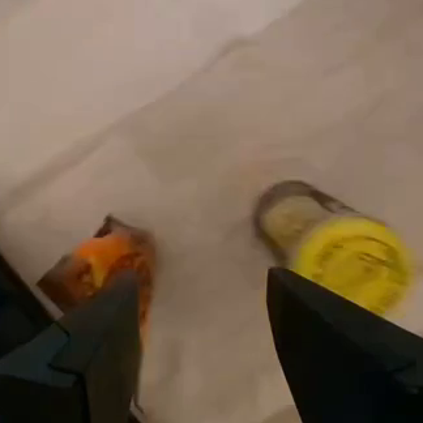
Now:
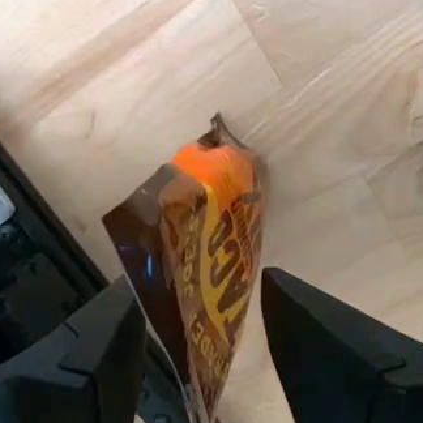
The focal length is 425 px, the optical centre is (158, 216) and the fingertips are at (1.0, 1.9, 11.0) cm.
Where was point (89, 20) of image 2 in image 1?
[42, 150]
